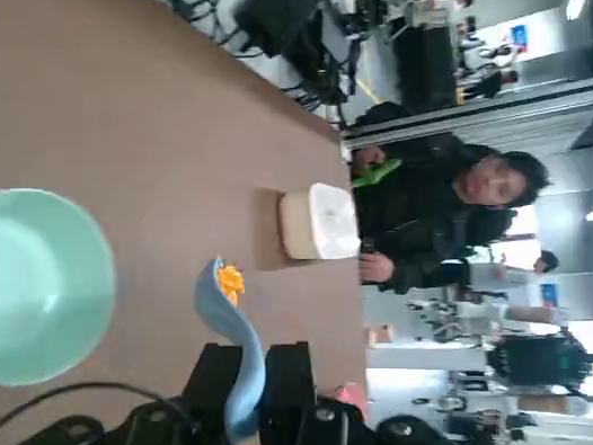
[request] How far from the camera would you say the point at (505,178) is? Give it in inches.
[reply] 51.5 inches
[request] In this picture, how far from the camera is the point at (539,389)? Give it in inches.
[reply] 88.4 inches
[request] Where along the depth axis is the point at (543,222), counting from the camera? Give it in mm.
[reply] 6585 millimetres
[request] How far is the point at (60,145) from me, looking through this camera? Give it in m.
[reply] 0.343 metres
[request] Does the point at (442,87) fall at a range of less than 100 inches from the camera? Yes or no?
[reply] no
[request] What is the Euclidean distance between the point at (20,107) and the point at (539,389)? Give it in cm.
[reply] 259.1 centimetres
